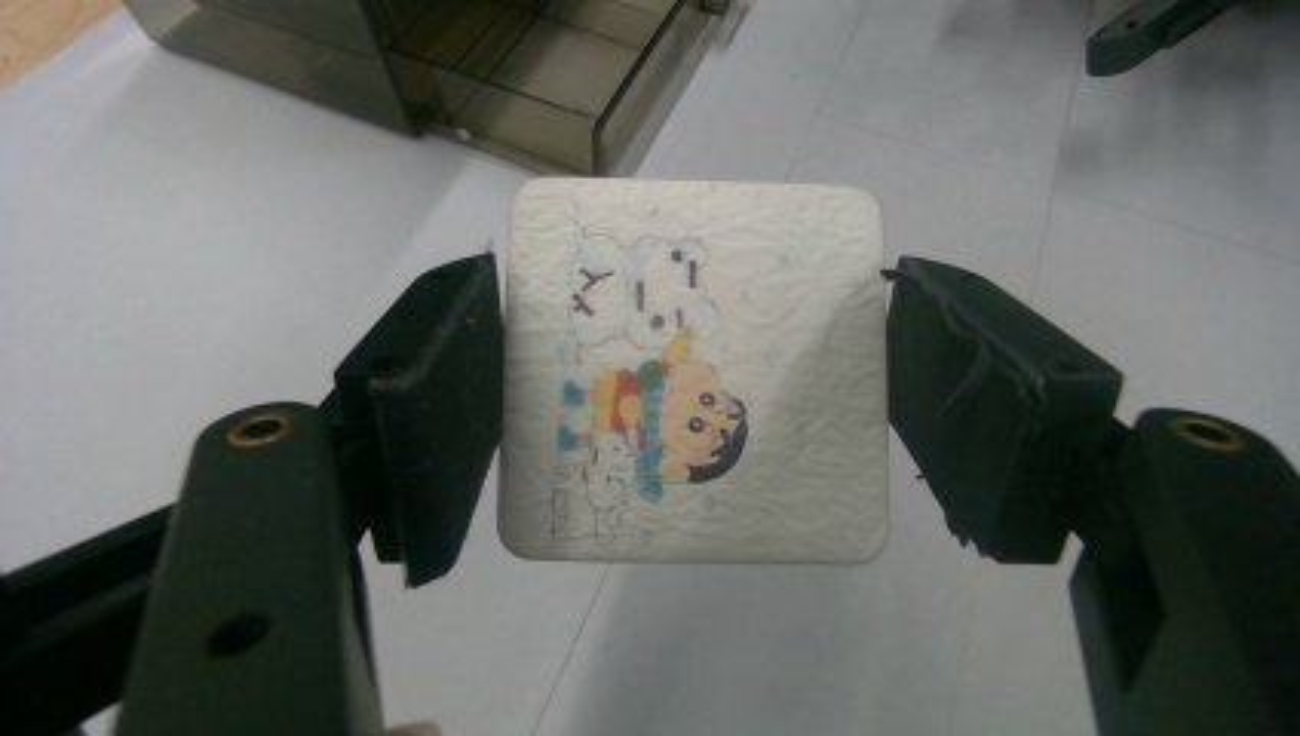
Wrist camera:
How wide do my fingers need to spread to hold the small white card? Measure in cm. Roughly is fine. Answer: 6 cm, roughly.
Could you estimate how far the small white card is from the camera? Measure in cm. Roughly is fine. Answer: The depth is 10 cm.
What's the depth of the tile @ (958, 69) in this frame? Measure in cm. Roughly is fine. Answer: Approximately 28 cm.
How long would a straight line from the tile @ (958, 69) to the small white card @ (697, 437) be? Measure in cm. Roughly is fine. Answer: It comes to 26 cm.
